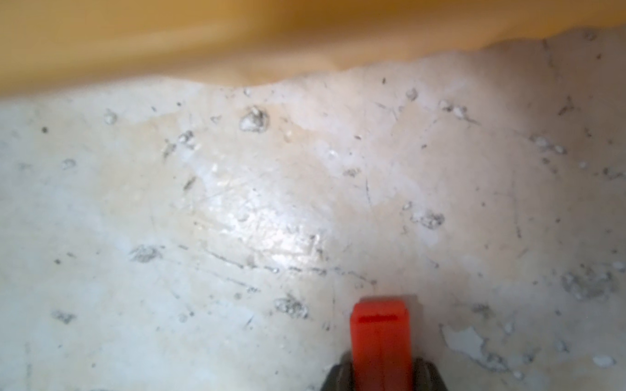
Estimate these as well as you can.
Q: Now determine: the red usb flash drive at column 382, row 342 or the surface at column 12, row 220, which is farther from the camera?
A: Probably the surface at column 12, row 220.
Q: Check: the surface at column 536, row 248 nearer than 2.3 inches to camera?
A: no
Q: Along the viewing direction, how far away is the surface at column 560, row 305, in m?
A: It's roughly 0.08 meters from the lens.
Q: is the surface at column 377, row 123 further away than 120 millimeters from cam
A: no
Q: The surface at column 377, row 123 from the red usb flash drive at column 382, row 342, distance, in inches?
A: I get 2 inches.
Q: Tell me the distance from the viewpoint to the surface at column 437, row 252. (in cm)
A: The camera is 8 centimeters from the surface at column 437, row 252.
